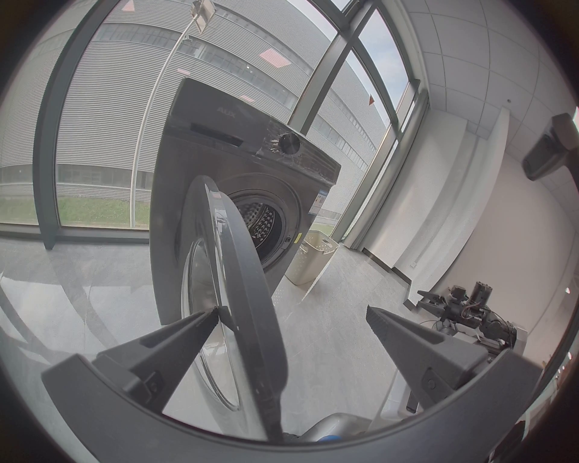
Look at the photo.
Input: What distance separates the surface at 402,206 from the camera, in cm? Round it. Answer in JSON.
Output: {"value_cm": 213}
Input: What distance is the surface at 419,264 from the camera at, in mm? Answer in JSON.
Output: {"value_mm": 2110}
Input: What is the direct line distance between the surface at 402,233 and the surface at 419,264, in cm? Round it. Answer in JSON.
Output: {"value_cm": 64}
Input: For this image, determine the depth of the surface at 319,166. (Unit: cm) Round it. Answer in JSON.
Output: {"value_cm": 50}
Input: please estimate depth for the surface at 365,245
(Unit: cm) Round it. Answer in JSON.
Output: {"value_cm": 256}
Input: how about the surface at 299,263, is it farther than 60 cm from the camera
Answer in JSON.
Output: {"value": true}
